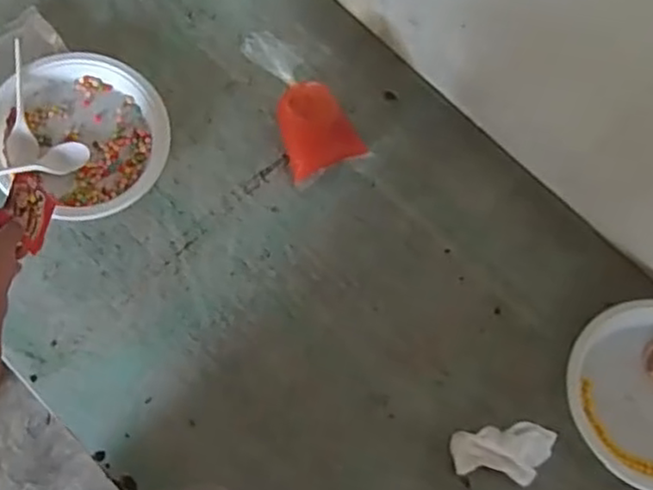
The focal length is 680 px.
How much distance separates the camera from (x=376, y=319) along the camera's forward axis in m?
0.78

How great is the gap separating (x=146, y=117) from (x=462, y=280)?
0.41 metres

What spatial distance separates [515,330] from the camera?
0.80 m

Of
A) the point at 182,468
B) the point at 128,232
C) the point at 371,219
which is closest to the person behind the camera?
the point at 182,468

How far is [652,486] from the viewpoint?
758 millimetres

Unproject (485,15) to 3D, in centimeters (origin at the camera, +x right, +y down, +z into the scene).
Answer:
(15.4, -23.1, 80.8)

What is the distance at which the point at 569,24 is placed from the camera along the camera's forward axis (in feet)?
2.44

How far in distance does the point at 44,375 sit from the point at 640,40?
2.097 feet

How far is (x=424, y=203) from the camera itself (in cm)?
85.6

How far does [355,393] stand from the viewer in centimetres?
73.8

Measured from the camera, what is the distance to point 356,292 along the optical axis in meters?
0.79

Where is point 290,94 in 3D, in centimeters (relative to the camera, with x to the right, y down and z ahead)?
(-4.8, -16.5, 80.9)

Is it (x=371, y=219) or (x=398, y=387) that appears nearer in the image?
(x=398, y=387)

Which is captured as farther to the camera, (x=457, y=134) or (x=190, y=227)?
(x=457, y=134)

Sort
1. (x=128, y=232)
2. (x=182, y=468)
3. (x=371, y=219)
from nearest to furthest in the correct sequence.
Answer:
(x=182, y=468)
(x=128, y=232)
(x=371, y=219)

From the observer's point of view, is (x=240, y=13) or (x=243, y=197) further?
(x=240, y=13)

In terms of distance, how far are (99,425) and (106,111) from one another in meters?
0.37

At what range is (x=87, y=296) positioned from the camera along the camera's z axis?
0.71m

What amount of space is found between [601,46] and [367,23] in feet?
0.98

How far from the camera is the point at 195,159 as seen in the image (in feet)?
2.63

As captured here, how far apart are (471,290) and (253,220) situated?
0.846 feet

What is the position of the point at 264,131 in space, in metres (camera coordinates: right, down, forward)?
(-0.079, -0.130, 0.837)

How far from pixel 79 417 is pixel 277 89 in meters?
0.46
